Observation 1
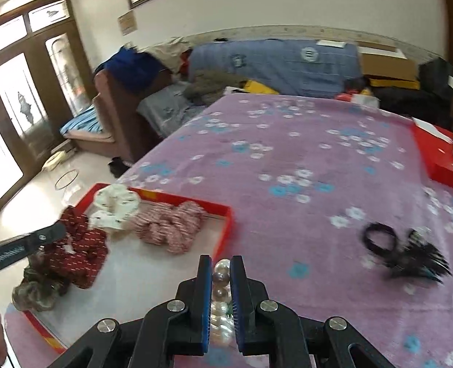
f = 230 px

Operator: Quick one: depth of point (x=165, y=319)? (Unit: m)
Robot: around 0.065 m
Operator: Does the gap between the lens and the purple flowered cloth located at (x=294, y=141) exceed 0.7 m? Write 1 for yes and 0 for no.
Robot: 0
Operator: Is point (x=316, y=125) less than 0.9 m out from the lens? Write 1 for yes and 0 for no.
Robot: 1
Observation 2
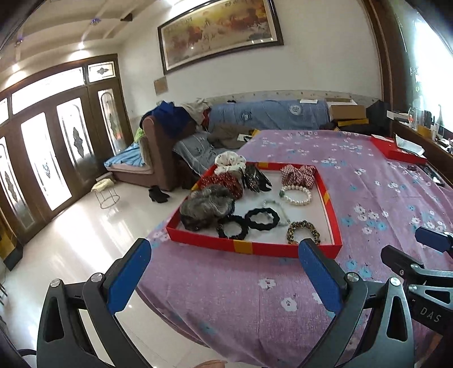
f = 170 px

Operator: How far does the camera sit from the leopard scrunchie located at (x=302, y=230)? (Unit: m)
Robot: around 0.252 m
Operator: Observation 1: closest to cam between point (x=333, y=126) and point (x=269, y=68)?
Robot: point (x=333, y=126)
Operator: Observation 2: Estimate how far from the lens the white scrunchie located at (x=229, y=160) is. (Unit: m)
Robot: around 0.429 m
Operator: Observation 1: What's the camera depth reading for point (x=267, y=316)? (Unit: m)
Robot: around 0.069 m
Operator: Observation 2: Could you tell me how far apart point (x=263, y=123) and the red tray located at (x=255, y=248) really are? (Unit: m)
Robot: around 1.791 m
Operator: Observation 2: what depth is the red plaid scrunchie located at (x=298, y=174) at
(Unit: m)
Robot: around 0.362 m
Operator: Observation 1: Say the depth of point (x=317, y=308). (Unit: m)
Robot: around 0.197 m
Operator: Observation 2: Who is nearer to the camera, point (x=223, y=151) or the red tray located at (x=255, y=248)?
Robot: the red tray located at (x=255, y=248)
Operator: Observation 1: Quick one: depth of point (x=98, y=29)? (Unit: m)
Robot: around 2.327 m
